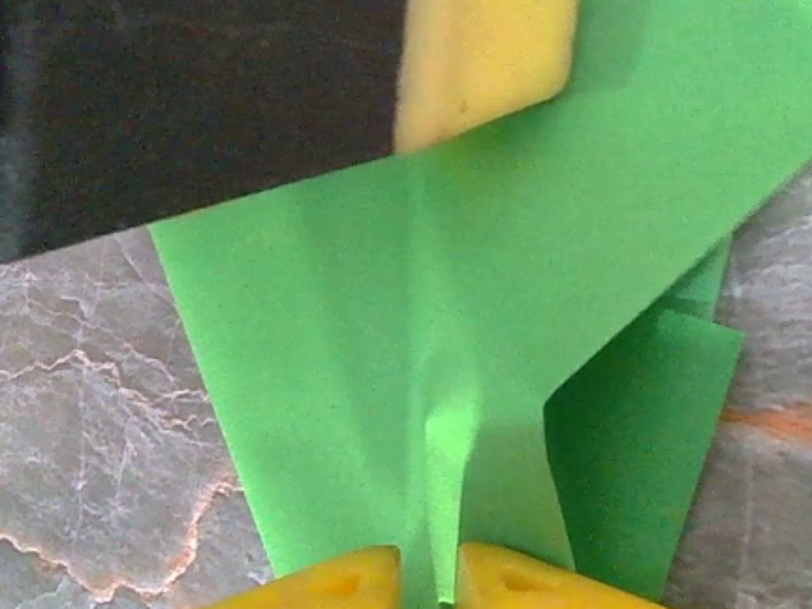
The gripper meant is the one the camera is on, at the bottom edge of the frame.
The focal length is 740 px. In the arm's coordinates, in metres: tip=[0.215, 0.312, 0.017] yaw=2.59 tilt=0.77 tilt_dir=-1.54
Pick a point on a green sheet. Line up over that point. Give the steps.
Green sheet: pixel (390, 314)
Going straight down, the gripper lands at: (448, 575)
Error right in the image ≈ -0.009 m
Error up in the image ≈ 0.036 m
Image right, in the arm's axes = (cos(yaw), sin(yaw)) = (cos(2.59), sin(2.59)) = (-0.852, 0.524)
Image up, in the arm's axes = (-sin(yaw), cos(yaw)) = (-0.524, -0.852)
Move = error right * image right + error up * image up = -0.009 * (-0.852, 0.524) + 0.036 * (-0.524, -0.852) = (-0.011, -0.035) m
New position = tip + move = (0.215, 0.312) + (-0.011, -0.035) = (0.204, 0.277) m
Distance to move = sqrt((-0.011)^2 + (-0.035)^2) = 0.037 m
Lined up already (within 0.02 m)? 0.037 >= 0.02, so no
